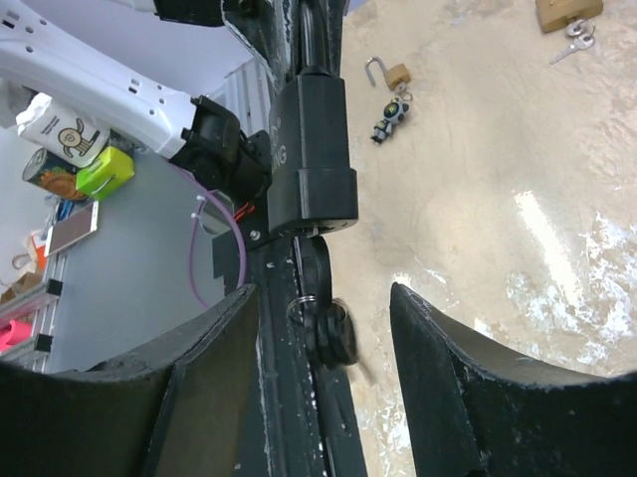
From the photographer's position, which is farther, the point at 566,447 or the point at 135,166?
the point at 135,166

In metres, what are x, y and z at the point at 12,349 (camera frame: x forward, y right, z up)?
(0.685, -0.556, -0.186)

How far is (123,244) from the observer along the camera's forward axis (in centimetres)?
68.6

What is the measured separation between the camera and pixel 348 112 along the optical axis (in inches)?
21.39

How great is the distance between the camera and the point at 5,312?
0.75 meters

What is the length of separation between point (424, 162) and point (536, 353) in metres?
0.23

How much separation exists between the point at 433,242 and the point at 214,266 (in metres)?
0.30

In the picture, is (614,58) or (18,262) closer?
(614,58)

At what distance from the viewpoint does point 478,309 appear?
1.184 ft

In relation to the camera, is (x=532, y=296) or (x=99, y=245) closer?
(x=532, y=296)

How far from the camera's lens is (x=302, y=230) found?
13.2cm

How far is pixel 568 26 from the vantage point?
422mm

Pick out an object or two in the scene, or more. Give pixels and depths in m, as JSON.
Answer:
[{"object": "black padlock", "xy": [311, 159], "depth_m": 0.117}]

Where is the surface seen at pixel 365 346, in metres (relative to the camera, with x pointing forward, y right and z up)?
(0.402, 0.040, -0.105)

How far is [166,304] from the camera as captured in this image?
1.870 ft

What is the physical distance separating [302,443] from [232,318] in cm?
33.4

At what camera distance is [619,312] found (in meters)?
0.31

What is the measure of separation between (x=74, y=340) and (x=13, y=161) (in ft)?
7.18
